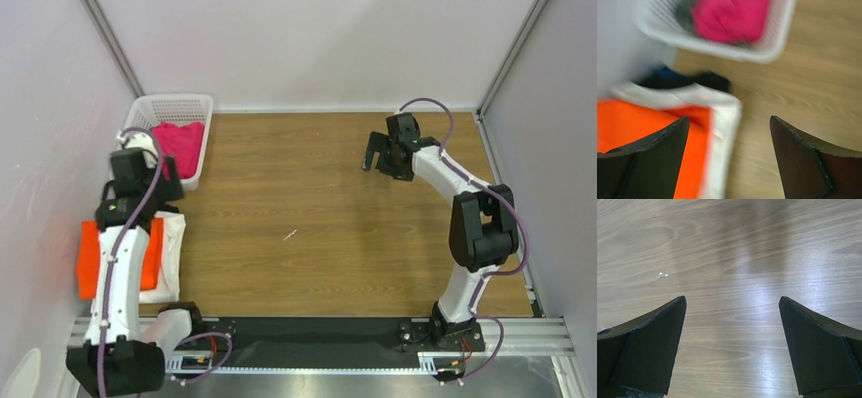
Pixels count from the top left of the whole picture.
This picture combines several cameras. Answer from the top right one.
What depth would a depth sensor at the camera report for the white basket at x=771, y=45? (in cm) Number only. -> 26.2
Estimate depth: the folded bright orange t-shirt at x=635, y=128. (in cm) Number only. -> 27.2
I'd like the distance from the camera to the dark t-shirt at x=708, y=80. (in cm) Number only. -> 33.2
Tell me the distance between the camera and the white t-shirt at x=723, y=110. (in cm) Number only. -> 31.8
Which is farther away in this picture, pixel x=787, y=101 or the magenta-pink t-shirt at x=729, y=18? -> pixel x=787, y=101
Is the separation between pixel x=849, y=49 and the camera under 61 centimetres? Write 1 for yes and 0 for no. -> 1
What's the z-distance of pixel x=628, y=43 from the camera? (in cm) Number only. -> 33.3
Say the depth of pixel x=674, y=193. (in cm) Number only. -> 11.1
